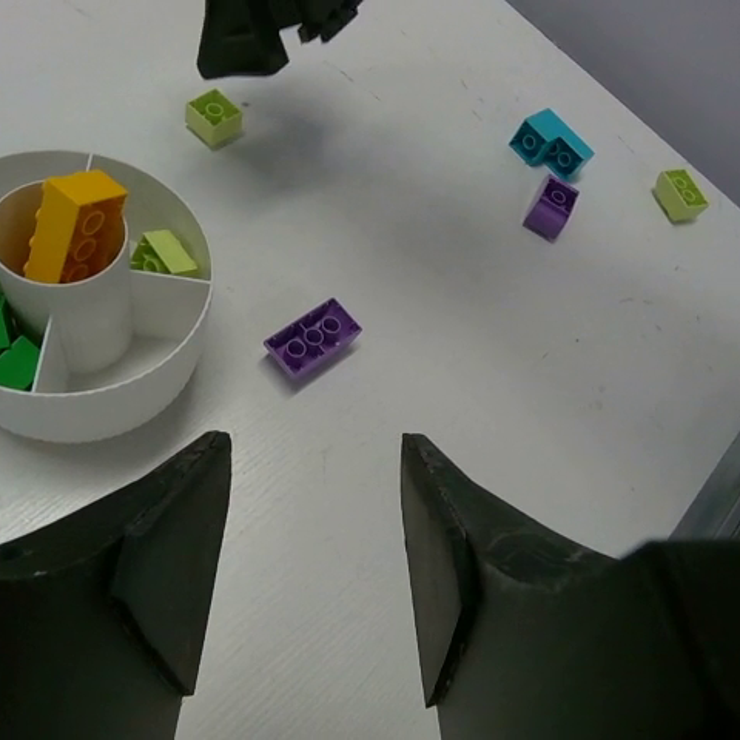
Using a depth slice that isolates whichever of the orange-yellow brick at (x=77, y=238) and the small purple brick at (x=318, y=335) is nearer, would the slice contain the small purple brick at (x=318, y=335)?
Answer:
no
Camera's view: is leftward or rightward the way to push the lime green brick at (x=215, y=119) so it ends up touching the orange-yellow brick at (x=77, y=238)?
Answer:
leftward
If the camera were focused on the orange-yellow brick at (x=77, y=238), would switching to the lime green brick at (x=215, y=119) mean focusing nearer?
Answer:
no
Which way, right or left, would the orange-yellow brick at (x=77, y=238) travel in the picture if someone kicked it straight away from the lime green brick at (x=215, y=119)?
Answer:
left
